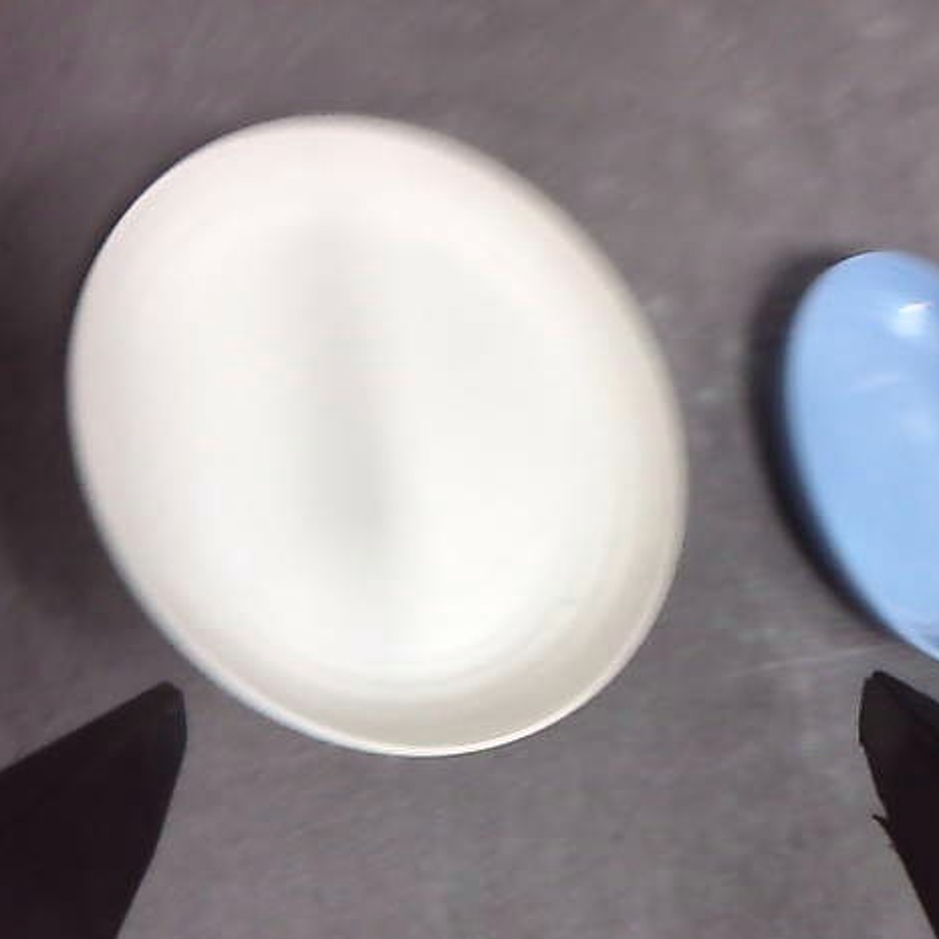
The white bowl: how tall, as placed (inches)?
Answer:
0.8 inches.
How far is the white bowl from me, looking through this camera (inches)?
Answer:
11.7 inches.
